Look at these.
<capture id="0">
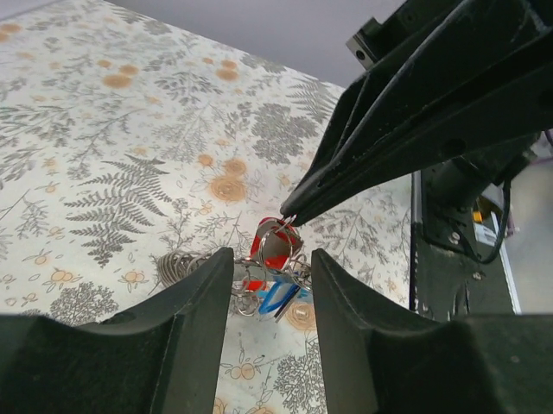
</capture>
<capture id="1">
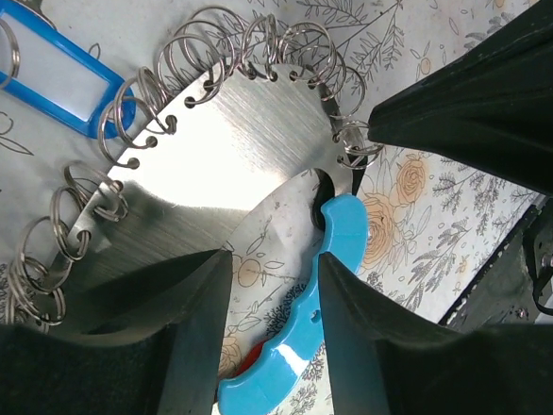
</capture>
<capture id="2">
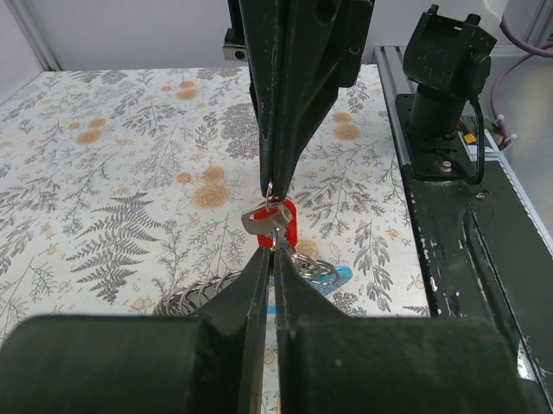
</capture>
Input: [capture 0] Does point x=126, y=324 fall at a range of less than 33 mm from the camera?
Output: Nope.
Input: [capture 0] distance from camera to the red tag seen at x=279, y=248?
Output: About 180 mm.
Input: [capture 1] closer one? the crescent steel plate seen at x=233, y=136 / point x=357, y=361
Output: Point x=357, y=361.
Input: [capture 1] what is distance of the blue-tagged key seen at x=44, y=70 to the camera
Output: About 107 mm.
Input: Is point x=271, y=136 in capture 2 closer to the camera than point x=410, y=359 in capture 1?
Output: Nope.
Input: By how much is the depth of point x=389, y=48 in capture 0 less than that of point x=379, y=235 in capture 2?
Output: 189 mm.
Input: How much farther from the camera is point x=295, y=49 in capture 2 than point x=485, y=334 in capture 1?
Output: 98 mm.
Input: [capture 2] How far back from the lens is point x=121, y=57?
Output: About 741 mm.
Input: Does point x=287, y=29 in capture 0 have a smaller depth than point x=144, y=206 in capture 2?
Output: Nope.
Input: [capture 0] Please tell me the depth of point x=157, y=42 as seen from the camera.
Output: About 610 mm.
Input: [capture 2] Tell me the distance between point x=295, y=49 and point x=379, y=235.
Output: About 261 mm.
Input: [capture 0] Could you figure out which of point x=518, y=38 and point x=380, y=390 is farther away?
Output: Point x=518, y=38.
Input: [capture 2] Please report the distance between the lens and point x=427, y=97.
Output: About 414 mm.
